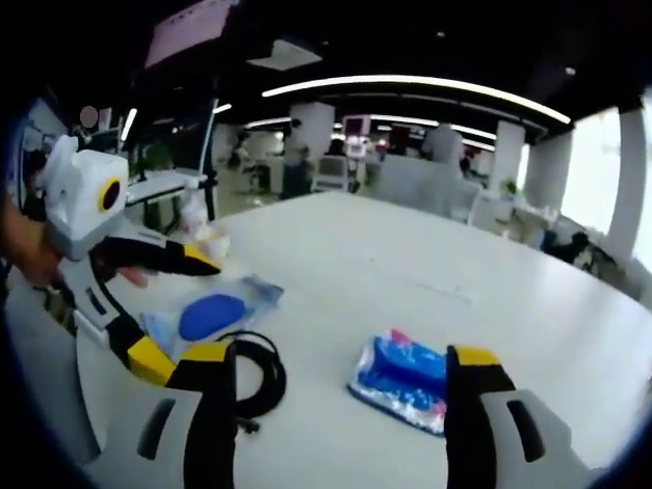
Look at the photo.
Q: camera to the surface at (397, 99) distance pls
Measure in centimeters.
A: ~439.2 centimeters
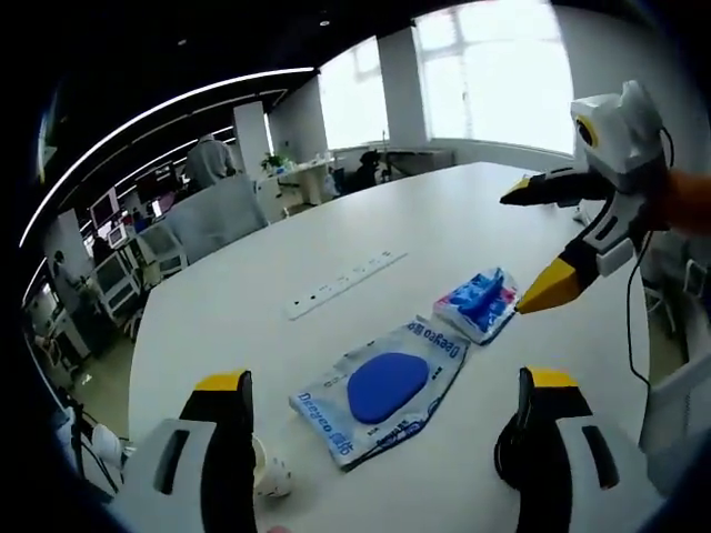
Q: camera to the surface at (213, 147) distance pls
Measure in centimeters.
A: ~168.9 centimeters
